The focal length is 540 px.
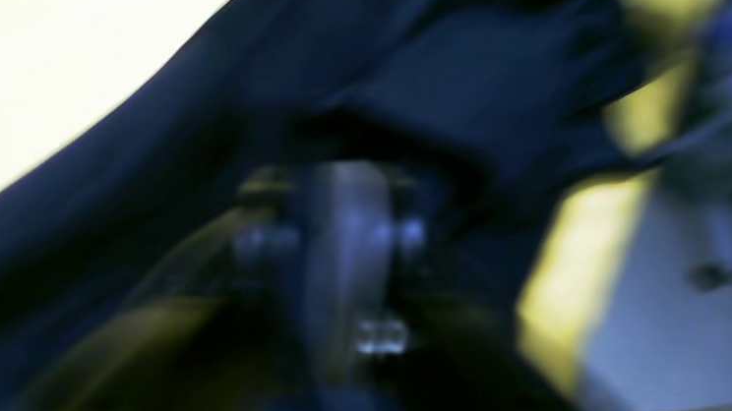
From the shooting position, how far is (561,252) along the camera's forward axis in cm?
26.2

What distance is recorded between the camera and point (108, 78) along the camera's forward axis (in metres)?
0.24

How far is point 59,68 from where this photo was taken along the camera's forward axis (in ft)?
0.77

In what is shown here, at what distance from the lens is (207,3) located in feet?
0.92

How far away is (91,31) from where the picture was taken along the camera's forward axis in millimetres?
249

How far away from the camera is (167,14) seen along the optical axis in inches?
10.58
